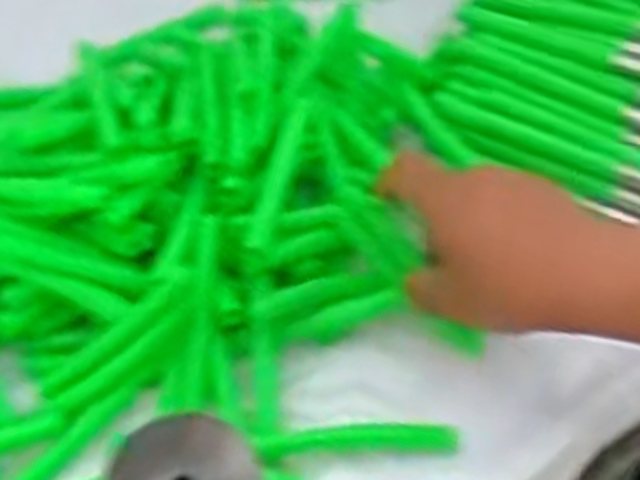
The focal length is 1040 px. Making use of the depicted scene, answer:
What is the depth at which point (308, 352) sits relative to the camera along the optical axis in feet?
1.788

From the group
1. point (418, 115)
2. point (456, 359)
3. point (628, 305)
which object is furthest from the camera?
point (418, 115)

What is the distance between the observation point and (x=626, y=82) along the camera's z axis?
0.592 metres

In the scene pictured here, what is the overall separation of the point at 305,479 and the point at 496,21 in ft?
0.961

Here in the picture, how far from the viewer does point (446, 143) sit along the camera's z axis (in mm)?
606

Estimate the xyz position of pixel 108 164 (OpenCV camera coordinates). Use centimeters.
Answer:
(-10.9, -3.9, 53.0)

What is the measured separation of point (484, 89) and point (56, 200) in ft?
0.846

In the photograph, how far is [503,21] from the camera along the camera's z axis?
0.618m

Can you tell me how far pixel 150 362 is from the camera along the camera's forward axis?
51.8 centimetres

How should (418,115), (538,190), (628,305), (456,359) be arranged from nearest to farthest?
(628,305), (538,190), (456,359), (418,115)

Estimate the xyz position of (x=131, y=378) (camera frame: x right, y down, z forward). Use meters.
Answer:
(-0.094, 0.069, 0.518)

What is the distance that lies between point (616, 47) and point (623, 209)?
9.4 cm

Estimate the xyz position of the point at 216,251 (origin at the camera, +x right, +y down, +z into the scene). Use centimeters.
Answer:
(-5.4, 0.6, 53.6)

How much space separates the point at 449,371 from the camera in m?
0.548

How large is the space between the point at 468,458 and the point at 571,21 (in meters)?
0.261

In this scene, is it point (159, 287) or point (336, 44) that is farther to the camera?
point (336, 44)

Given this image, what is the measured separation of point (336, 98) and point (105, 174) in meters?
0.166

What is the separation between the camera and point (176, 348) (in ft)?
1.699

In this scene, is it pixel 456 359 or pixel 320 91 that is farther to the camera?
pixel 320 91

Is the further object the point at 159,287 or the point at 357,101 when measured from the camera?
the point at 357,101

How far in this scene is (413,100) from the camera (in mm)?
619

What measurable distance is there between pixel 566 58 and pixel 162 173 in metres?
0.246

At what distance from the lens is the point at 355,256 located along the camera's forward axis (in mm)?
565
